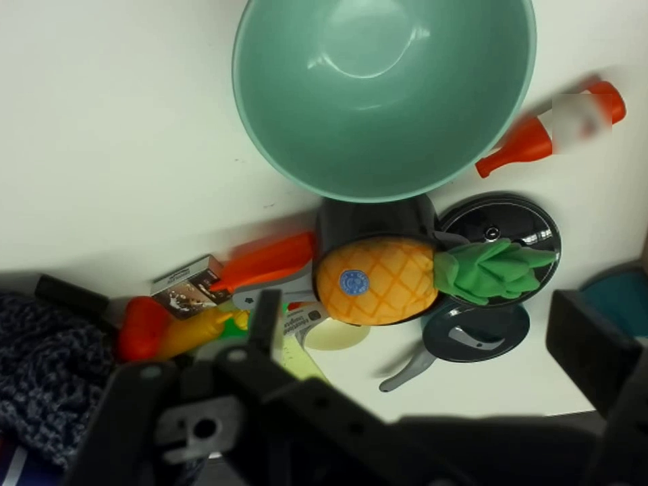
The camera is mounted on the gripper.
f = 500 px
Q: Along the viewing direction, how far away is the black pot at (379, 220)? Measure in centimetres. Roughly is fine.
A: 38cm
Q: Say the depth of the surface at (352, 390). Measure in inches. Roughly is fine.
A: 26in
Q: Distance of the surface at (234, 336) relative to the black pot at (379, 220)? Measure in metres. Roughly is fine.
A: 0.23m
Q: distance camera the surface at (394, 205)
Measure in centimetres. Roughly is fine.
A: 39cm
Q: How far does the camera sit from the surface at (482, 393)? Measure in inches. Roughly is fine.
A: 27in
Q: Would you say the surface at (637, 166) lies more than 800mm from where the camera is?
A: no
